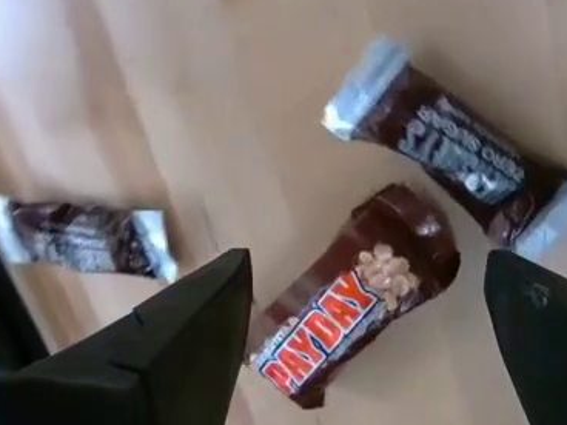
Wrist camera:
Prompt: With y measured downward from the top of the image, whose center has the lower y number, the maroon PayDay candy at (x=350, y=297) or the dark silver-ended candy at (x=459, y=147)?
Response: the dark silver-ended candy

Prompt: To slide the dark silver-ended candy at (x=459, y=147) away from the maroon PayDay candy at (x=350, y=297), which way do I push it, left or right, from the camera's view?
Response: right

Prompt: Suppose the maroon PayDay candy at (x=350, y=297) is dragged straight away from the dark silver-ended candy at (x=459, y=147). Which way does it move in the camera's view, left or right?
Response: left

